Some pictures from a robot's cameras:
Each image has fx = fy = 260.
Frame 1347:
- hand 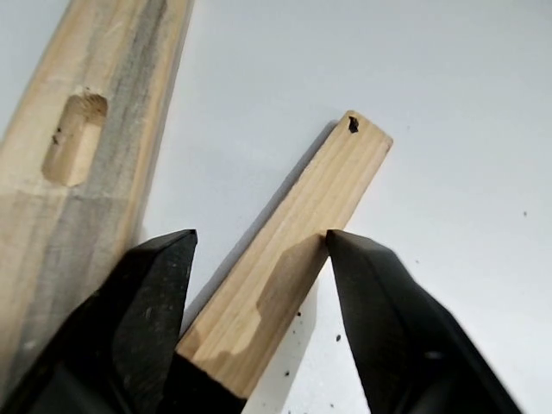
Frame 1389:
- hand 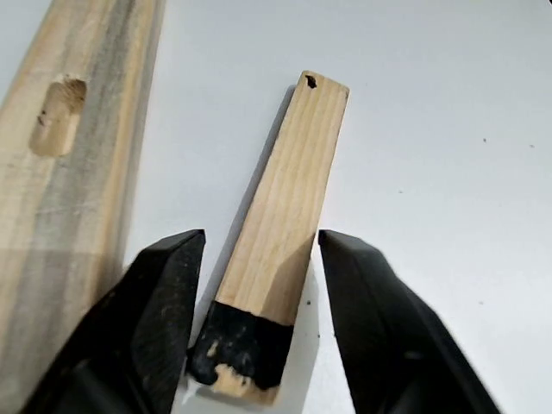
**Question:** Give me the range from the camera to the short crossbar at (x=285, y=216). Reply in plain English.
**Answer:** It's 11.0 centimetres away.

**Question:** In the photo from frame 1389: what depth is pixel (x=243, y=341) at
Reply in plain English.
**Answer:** 8.7 centimetres, roughly.

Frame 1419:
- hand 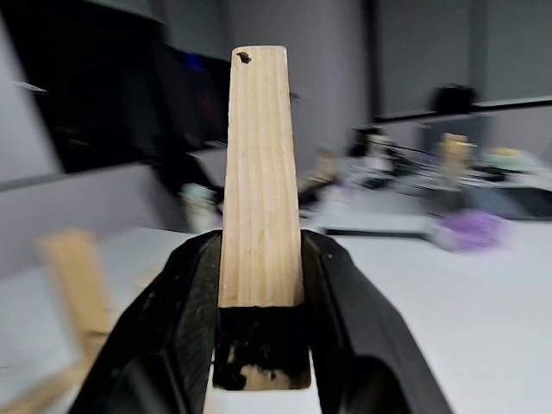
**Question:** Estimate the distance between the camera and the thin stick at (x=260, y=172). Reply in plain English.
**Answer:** I'd estimate 10.7 centimetres.

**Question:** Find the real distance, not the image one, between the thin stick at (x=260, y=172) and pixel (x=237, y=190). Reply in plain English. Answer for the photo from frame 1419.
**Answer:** 1.2 centimetres or so.

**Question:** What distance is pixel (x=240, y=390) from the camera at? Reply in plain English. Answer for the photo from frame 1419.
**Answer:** Pixel (x=240, y=390) sits about 7.8 centimetres away.

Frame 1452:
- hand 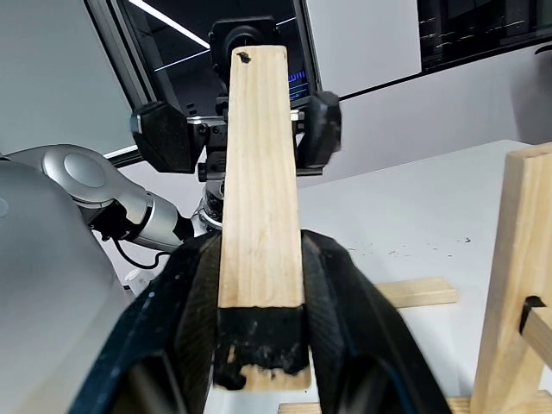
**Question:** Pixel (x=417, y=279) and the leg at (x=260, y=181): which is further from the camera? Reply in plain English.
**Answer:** Pixel (x=417, y=279) is further.

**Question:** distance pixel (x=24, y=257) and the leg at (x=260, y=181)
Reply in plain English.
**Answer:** About 19.8 centimetres, straight-line.

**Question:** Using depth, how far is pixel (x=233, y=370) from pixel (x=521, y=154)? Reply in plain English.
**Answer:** Somewhere around 18.7 centimetres.

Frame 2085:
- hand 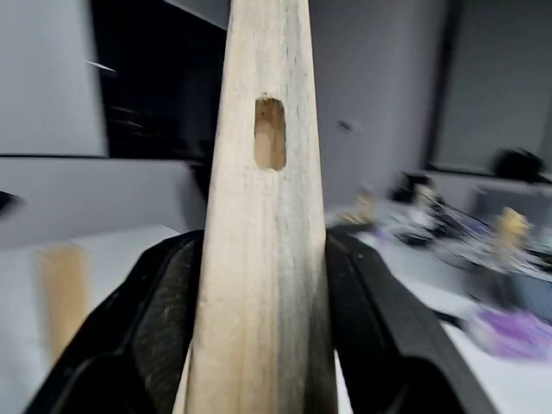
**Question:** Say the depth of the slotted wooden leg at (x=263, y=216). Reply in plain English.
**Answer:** The slotted wooden leg at (x=263, y=216) sits about 8.2 centimetres away.

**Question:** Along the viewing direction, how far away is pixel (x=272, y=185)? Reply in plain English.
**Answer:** Approximately 8.6 centimetres.

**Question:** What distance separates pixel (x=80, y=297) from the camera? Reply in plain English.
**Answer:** The depth is 21.9 centimetres.

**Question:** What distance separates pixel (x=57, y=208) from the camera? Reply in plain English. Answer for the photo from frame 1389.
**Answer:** The camera is 9.1 centimetres from pixel (x=57, y=208).

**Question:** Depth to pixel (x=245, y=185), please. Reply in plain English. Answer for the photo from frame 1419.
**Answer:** Approximately 10.5 centimetres.

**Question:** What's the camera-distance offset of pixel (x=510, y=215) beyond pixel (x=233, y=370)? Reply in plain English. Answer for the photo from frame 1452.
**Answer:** Pixel (x=510, y=215) is 8.1 centimetres farther back.

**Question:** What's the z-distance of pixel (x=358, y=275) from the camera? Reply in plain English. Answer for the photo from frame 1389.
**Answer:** 6.9 centimetres from the camera.

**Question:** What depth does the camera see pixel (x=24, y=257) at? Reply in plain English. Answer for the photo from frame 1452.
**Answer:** Its depth is about 18.9 centimetres.

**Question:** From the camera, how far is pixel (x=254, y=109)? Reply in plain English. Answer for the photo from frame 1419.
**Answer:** 12.0 centimetres, roughly.

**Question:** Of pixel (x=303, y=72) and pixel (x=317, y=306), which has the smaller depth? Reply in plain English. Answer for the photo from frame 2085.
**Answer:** Pixel (x=317, y=306), by the look of it.

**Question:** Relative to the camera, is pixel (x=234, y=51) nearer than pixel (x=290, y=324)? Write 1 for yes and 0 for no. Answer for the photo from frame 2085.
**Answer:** 0

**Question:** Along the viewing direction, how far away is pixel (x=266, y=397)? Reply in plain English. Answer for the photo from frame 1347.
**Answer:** About 10.0 centimetres.

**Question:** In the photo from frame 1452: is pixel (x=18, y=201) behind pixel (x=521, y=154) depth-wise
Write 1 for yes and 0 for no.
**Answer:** 1

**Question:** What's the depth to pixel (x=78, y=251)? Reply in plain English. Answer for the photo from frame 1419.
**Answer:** Around 23.1 centimetres.

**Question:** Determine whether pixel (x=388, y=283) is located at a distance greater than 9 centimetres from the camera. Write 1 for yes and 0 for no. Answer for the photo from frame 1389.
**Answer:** 0

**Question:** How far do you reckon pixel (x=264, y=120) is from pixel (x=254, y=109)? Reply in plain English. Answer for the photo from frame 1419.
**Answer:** 0.8 centimetres

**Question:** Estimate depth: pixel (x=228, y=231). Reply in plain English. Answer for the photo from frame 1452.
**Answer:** 9.5 centimetres from the camera.

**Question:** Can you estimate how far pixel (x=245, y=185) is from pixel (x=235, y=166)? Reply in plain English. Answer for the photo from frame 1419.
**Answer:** The distance is about 1.0 centimetres.

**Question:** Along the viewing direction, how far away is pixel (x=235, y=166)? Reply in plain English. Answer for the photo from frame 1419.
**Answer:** 10.9 centimetres, roughly.

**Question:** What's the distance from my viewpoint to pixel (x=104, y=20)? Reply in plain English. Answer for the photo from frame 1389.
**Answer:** 12.5 centimetres from the camera.

